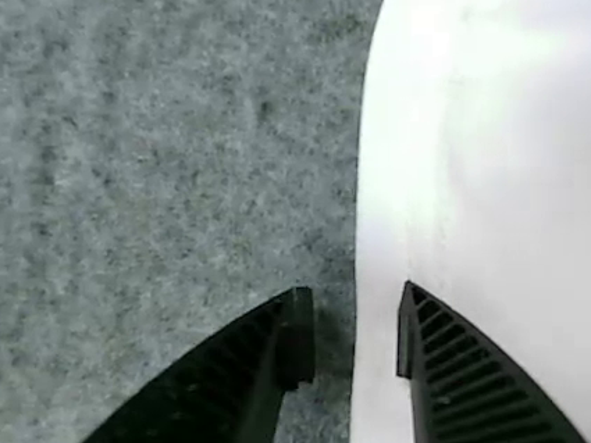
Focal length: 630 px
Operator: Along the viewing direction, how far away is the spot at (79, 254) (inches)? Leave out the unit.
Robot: 5
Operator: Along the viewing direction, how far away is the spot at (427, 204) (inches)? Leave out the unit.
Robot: 5
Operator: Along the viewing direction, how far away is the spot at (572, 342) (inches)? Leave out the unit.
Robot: 5
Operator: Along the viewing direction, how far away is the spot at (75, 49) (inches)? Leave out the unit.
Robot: 5
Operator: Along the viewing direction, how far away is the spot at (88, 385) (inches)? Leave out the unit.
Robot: 5
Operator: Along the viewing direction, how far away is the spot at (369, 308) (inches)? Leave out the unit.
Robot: 5
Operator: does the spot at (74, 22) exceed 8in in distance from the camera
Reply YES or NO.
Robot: NO
